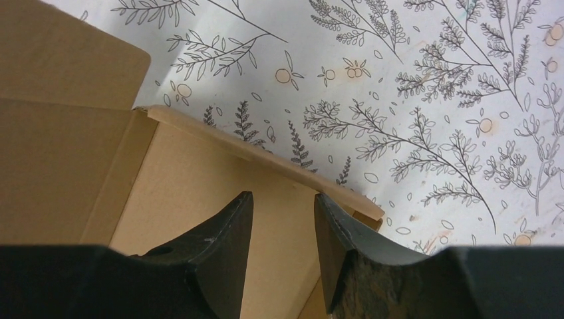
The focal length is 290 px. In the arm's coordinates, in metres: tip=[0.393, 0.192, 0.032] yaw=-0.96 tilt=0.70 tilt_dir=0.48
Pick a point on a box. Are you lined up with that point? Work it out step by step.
Box: pixel (118, 175)
Spot straight below the gripper: (279, 185)
Error right in the picture ≈ -0.085 m
Error up in the picture ≈ 0.012 m
Picture right, in the arm's axes = (cos(yaw), sin(yaw)) = (cos(-0.96), sin(-0.96)) = (0.574, -0.819)
Picture up, in the arm's axes = (-sin(yaw), cos(yaw)) = (0.819, 0.574)
Move = error right × picture right + error up × picture up = -0.085 × (0.574, -0.819) + 0.012 × (0.819, 0.574) = (-0.039, 0.077) m
New position = tip + move = (0.393, 0.192) + (-0.039, 0.077) = (0.354, 0.269) m
Distance to move = √((-0.039)² + 0.077²) = 0.086 m
Lined up (within 0.02 m)? 0.086 ≥ 0.02, so no
